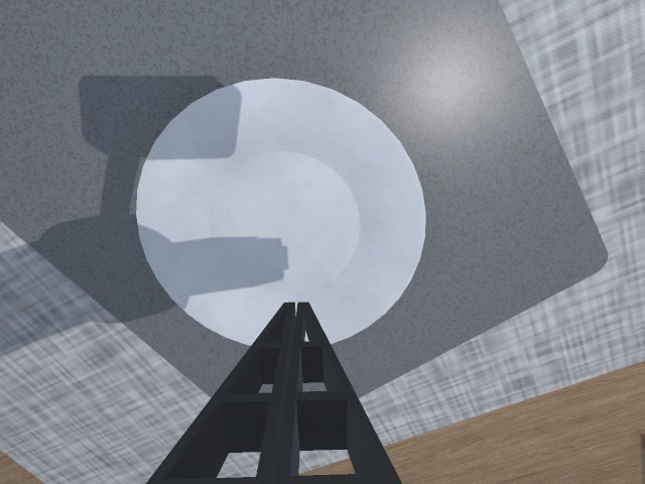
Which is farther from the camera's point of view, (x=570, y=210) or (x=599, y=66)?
(x=570, y=210)

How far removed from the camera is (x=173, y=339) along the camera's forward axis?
0.802 ft

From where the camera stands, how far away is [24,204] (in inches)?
8.01

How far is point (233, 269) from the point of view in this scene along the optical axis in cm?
21.7

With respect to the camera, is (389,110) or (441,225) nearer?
(389,110)

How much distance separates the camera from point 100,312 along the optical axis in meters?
0.236

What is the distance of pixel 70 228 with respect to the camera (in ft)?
0.688

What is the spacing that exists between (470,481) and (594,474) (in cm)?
52.0

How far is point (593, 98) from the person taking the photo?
0.182 metres

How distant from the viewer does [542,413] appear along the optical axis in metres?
1.240

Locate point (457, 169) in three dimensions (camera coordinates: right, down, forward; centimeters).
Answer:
(8.1, -4.3, 19.6)

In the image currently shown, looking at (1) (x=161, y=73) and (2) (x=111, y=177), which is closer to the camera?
(1) (x=161, y=73)

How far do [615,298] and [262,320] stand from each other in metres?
0.251

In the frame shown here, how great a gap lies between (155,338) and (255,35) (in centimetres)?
21.4

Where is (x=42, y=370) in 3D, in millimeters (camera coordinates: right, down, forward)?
(-220, 101, 257)

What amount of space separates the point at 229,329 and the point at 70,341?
13.1 cm

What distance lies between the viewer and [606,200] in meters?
0.205
